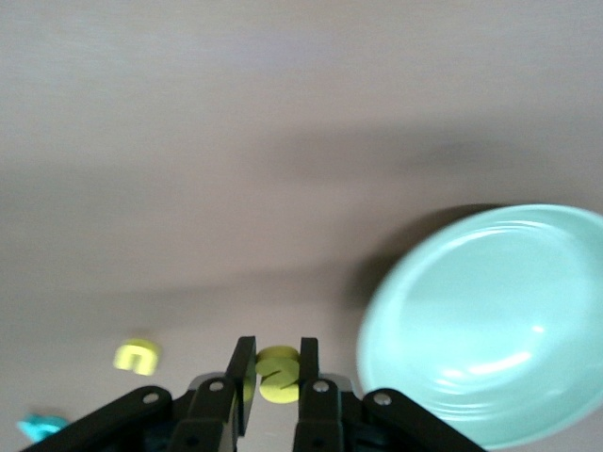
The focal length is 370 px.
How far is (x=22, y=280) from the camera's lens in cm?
24.0

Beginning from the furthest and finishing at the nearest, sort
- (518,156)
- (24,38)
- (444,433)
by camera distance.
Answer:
(518,156)
(24,38)
(444,433)

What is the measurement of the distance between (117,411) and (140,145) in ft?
0.51

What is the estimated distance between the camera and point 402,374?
270mm

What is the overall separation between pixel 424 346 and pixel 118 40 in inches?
10.84

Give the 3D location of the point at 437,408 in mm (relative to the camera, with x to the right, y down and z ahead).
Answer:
(104, 141, 282)

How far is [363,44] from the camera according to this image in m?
0.20

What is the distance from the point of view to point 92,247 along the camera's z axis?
0.23 metres

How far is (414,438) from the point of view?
3.67 inches

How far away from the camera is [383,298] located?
234mm

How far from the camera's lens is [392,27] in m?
0.20

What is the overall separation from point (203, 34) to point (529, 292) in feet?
0.88

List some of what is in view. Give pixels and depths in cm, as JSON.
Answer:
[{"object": "green plate", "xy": [490, 319], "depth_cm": 26.1}]

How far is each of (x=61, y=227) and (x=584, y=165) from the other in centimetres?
33.4

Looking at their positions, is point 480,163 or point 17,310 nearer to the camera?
point 480,163

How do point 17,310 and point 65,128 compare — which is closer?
point 65,128

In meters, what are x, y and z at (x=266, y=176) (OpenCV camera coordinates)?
(-0.023, -0.031, 0.224)

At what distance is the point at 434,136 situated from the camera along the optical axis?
0.22 meters
